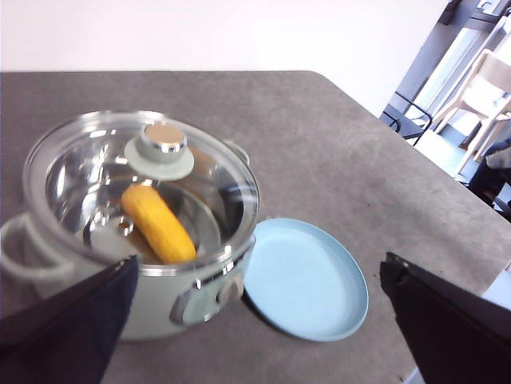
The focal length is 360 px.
<question>Estimate the left/right move needed to align the gripper with the lid seen at 78,171.</question>
<answer>left: 21.3 cm</answer>
<question>remaining TCP advance to the lid seen at 78,171?</question>
<answer>roughly 29.1 cm</answer>
<question>how much to nudge the hand left or right for the corn seen at 165,235</question>
<answer>left: 10.8 cm</answer>
<question>What distance along the pointing axis separates the jaws from the corn seen at 165,235?</question>
<answer>roughly 25.1 cm</answer>
